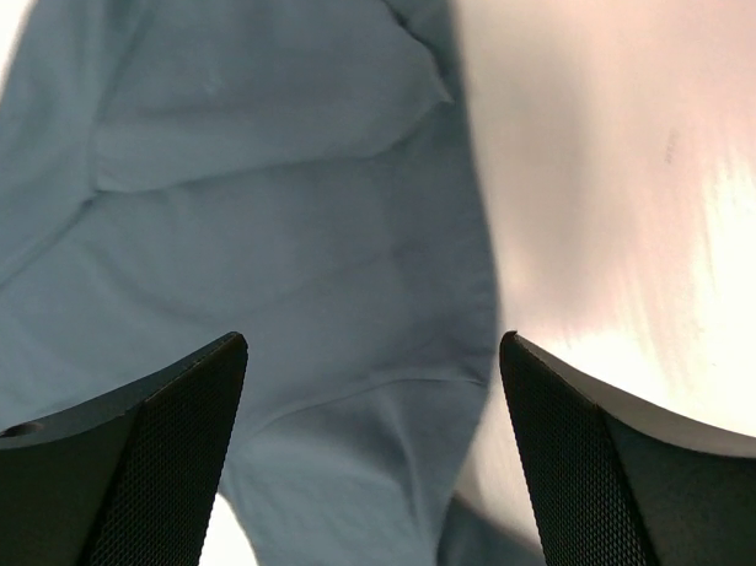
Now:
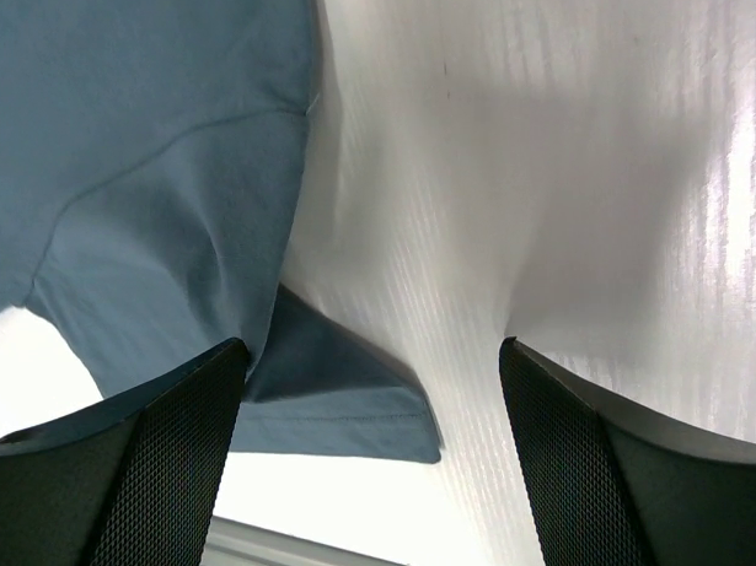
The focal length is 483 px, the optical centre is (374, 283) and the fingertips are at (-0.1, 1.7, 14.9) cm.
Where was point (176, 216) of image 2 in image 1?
[381, 438]
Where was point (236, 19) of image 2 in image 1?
[445, 324]
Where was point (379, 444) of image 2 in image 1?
out of view
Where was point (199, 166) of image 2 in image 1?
[404, 407]
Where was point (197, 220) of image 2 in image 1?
[398, 444]
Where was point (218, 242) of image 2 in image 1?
[414, 462]
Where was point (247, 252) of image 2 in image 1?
[433, 473]
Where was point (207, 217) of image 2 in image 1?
[407, 443]
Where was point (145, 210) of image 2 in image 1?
[352, 430]
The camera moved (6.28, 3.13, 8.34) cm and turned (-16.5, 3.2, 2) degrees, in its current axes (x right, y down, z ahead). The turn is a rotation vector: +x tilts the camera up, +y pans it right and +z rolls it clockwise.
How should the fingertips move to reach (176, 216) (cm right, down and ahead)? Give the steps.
Same point in image 1: (381, 438)
Lens distortion: small
With the camera's turn undone = (381, 438) rotated by (16.5, -3.2, -2) degrees = (357, 294)
Parallax in x = 357 - 176 = 181 px
Pixels from centre = 357 - 374 = -17 px
Depth = (focal length * move right - pixels from centre * move ahead) / parallax = (483 * 6.28 - (-17) * 8.34) / 181 = (3033.24 - (-141.78)) / 181 = 3175.02 / 181 = 17.5 cm
Right of the camera = (x - centre x) * depth / focal length = (176 - 374) * 17.5 / 483 = -7.2 cm
Down from the camera = (y - centre y) * depth / focal length = (216 - 283) * 17.5 / 483 = -2.4 cm
From the fingertips = (right, down, depth) - fingertips = (-7.2, -2.4, 17.5) - (-0.1, 1.7, 14.9) = (-7.1, -4.1, 2.6) cm
Between the fingers? no
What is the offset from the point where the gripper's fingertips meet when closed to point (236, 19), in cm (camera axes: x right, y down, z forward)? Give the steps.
Same point in image 1: (445, 324)
Lens distortion: small
With the camera's turn undone = (445, 324) rotated by (16.5, -3.2, -2) degrees = (417, 182)
Parallax in x = 417 - 236 = 181 px
Pixels from centre = 417 - 374 = 43 px
Depth = (focal length * move right - pixels from centre * move ahead) / parallax = (483 * 6.28 - 43 * 8.34) / 181 = (3033.24 - 358.62) / 181 = 2674.62 / 181 = 14.8 cm
Right of the camera = (x - centre x) * depth / focal length = (236 - 374) * 14.8 / 483 = -4.2 cm
Down from the camera = (y - centre y) * depth / focal length = (19 - 283) * 14.8 / 483 = -8.1 cm
From the fingertips = (right, down, depth) - fingertips = (-4.2, -8.1, 14.8) - (-0.1, 1.7, 14.9) = (-4.1, -9.8, -0.1) cm
Between the fingers? no
